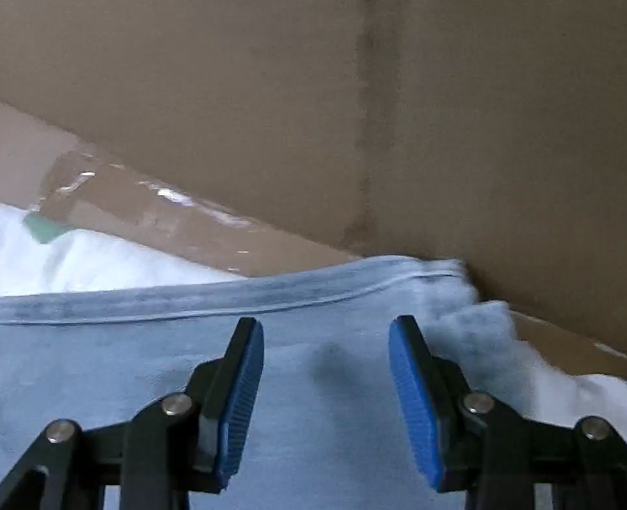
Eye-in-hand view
**Question:** Between the jeans near x=127, y=367 and the spot at pixel x=561, y=106, which is nearer the lens?
**Answer:** spot at pixel x=561, y=106

**Question:** Okay, the spot at pixel x=585, y=493 versus the spot at pixel x=367, y=430: which one's closer to the camera?
**Answer:** spot at pixel x=585, y=493

**Question:** how far away is the jeans near x=127, y=367 from the spot at pixel x=12, y=169
I need it in inches. Roughly is fine.
**Answer:** 9

**Question:** What's the 3D distance the spot at pixel x=170, y=346 to the spot at pixel x=16, y=188, in inches? Roughly is fine.
**Answer:** 8

